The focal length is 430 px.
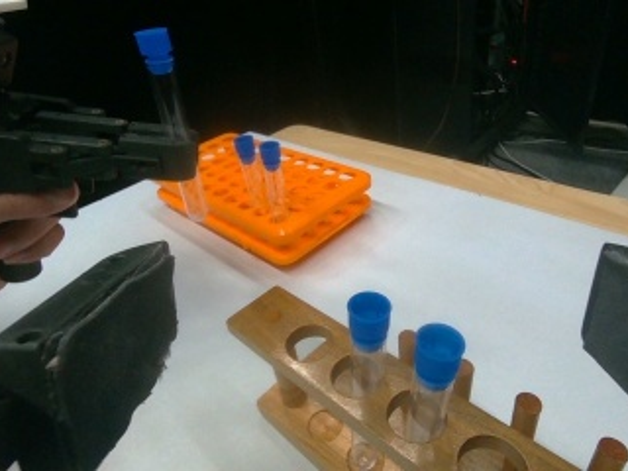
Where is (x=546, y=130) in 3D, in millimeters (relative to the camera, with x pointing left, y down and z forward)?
(-1076, -486, 1911)

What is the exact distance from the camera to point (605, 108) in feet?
5.952

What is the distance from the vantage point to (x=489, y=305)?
12.33 inches

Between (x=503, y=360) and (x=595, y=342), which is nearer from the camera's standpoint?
(x=595, y=342)

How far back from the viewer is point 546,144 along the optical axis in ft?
5.969

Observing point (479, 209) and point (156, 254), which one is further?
point (479, 209)

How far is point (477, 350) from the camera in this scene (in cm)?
28.1

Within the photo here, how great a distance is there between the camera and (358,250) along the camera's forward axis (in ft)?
1.288

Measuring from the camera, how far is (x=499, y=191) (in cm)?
47.5

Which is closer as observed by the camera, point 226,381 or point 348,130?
point 226,381

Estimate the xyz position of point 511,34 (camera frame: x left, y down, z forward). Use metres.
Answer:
(-0.855, -0.871, 1.794)

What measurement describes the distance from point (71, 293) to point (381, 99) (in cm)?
169.6

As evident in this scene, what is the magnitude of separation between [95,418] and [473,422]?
0.444 feet

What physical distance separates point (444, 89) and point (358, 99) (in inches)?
13.77

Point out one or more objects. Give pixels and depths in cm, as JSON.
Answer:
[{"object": "blue cap", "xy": [156, 48], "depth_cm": 21.7}, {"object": "wooden rack", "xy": [303, 377], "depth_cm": 18.5}]

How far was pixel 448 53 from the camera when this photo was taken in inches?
56.52

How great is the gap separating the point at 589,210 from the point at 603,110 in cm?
180.5

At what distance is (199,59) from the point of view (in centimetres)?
124.0
